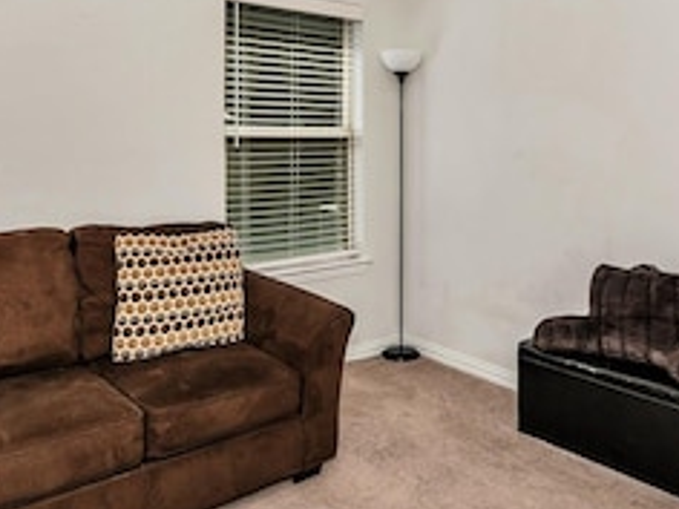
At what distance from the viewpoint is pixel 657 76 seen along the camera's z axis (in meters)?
2.80

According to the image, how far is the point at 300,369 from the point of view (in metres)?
2.79

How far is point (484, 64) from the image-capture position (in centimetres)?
358

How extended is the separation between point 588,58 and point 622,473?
1728 mm

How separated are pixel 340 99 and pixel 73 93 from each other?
153 cm

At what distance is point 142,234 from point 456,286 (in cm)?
179

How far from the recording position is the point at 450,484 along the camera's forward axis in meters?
2.78

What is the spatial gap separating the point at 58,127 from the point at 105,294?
770 mm

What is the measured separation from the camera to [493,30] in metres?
3.49

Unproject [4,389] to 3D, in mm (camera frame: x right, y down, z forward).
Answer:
(-1100, 406, 2598)

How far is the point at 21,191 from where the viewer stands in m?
3.04

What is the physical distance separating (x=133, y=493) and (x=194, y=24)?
80.7 inches

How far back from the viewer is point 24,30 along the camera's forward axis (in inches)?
114

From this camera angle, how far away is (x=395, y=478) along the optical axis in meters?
2.82

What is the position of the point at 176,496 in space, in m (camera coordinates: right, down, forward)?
(-0.50, 0.73, 2.52)

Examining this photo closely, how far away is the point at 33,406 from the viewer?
2.44m

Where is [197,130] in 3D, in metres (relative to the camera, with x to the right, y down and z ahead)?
(-0.68, -0.64, 3.46)

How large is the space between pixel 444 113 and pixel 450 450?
1.80 meters
